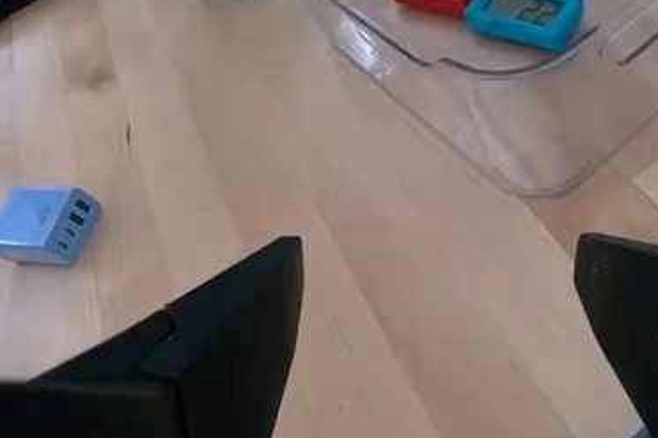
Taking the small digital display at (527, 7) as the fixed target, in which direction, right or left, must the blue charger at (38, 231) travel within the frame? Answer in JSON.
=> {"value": "right"}
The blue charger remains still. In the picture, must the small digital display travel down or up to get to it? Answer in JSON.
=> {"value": "down"}
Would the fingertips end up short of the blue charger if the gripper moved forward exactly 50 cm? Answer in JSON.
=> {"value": false}
